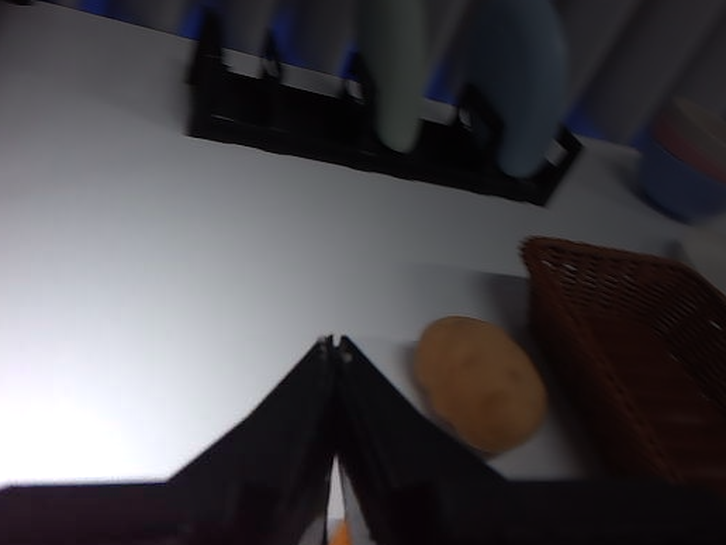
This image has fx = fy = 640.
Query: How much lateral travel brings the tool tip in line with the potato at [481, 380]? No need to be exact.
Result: right 85 millimetres
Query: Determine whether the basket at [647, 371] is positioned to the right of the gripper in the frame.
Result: yes
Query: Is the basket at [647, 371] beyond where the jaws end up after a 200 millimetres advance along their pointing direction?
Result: yes
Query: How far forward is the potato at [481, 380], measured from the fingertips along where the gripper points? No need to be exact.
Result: about 198 millimetres
